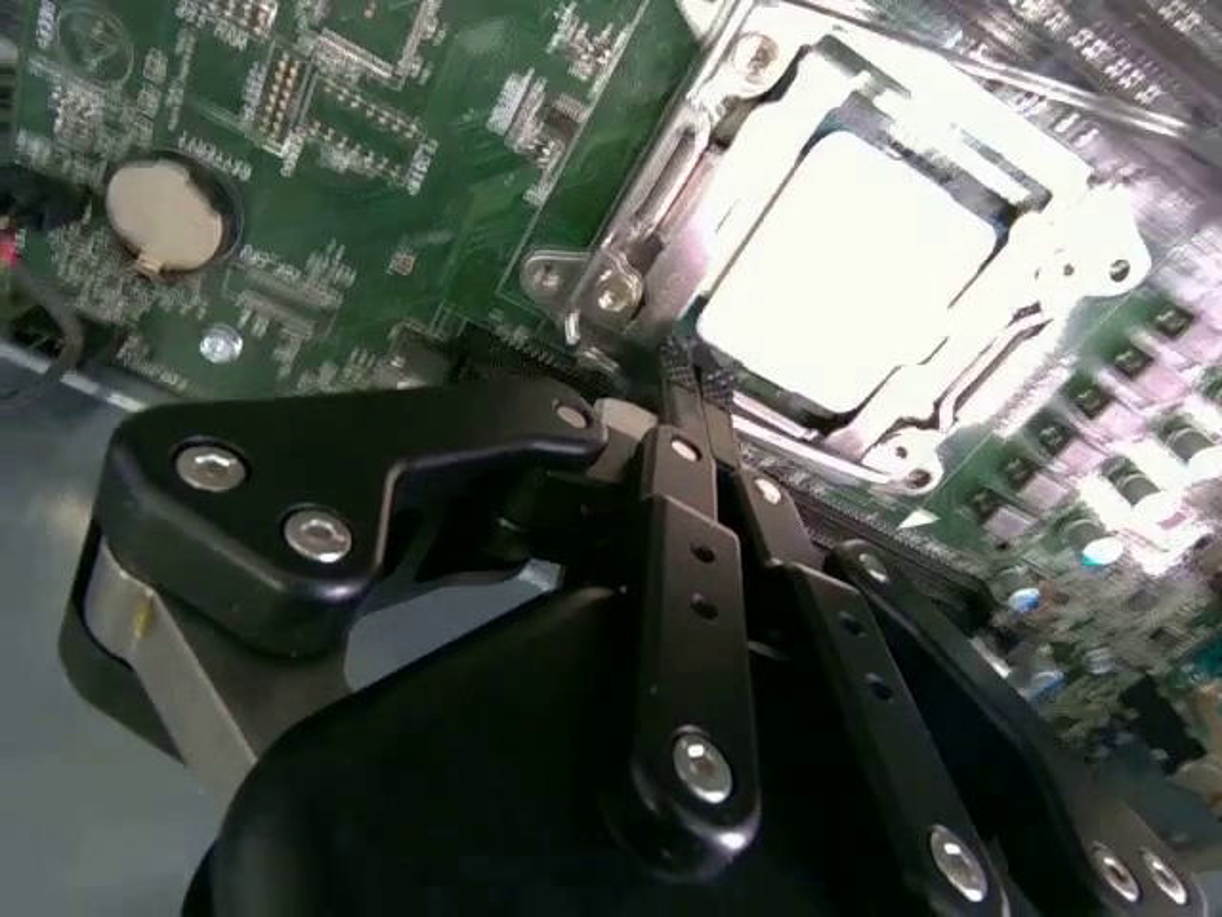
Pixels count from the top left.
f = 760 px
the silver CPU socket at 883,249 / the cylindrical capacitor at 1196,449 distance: 3 inches
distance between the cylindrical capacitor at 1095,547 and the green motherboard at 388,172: 7 inches
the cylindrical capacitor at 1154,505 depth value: 6 inches
